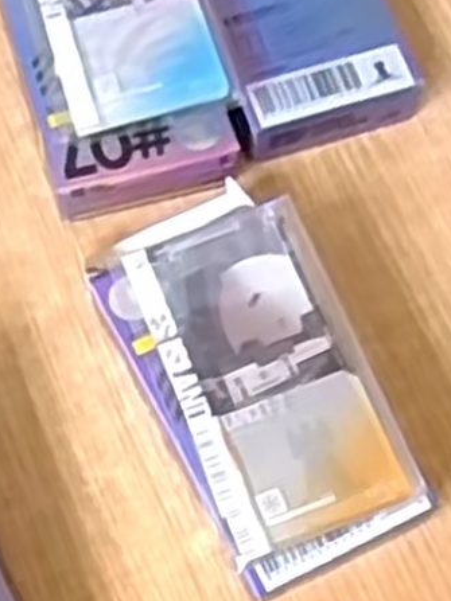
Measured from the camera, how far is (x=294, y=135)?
0.37m

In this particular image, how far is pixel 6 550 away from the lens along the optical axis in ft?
1.01

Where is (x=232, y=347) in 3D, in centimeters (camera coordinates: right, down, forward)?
(0.2, 1.4, 30.8)

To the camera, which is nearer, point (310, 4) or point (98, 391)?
point (98, 391)

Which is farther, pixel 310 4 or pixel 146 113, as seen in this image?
pixel 310 4

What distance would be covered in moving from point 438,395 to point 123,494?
10.5 cm

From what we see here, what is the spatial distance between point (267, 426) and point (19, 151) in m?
0.14

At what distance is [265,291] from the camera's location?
31.4cm

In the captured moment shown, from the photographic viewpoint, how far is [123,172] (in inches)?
13.69

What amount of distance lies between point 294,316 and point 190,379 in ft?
0.12

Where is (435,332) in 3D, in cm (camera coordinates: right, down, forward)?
(6.8, 1.1, 34.8)

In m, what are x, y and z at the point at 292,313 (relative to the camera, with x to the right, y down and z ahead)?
(0.020, 0.004, 0.311)

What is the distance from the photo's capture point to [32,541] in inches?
12.20

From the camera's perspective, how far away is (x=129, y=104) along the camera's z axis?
13.54 inches

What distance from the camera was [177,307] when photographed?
0.31 meters

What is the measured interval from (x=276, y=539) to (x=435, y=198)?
14.5cm

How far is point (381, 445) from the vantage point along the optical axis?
0.960 feet

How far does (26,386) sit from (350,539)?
115 millimetres

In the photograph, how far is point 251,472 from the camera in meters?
0.29

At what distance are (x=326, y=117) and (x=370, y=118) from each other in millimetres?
16
